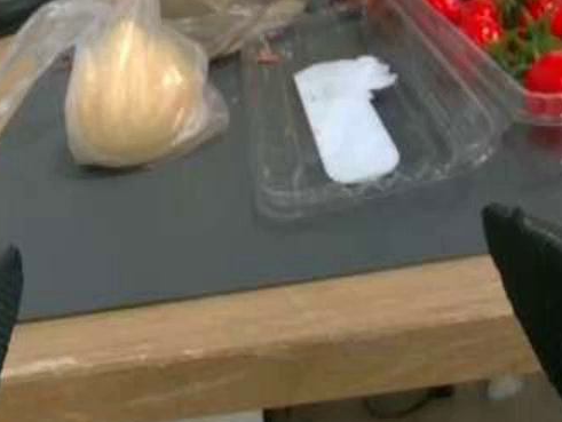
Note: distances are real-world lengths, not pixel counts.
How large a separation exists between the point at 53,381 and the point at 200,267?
6.7 cm

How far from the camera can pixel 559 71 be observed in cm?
26.5

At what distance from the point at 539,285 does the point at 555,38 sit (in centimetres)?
25.4

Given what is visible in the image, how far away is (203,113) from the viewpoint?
1.003 feet

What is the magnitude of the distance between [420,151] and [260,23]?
17.7cm

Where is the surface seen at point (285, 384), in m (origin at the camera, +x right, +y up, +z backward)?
(0.001, -0.046, -0.200)

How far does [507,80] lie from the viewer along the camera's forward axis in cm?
25.2

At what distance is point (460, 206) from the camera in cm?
24.1

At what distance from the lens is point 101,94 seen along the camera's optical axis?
0.280 m

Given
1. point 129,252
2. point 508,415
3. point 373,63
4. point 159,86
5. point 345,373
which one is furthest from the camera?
point 508,415

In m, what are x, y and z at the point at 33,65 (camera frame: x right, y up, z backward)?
(-0.153, 0.067, -0.325)

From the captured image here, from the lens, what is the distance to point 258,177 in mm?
259

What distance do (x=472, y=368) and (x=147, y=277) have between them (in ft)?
0.405

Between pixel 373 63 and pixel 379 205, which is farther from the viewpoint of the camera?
pixel 373 63

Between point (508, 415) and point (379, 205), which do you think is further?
point (508, 415)

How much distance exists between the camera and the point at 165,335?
20.1cm

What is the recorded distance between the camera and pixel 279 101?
0.332 meters

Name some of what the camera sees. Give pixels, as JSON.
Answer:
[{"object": "open clear tray", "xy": [370, 109]}]
